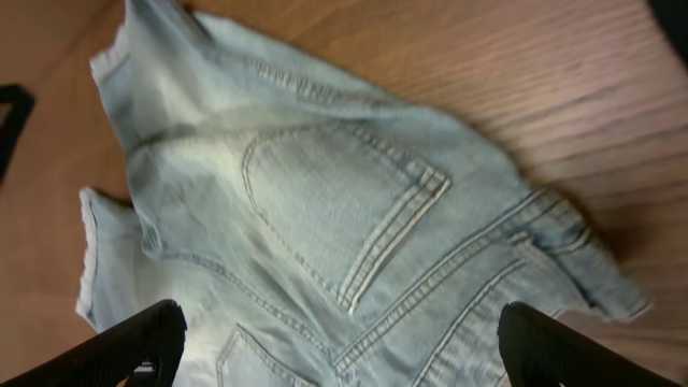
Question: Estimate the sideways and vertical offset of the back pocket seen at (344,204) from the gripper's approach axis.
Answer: 0.2 cm to the right, 4.0 cm down

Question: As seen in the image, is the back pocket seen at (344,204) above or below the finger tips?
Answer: above

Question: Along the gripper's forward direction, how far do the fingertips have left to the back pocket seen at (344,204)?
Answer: approx. 14.9 cm

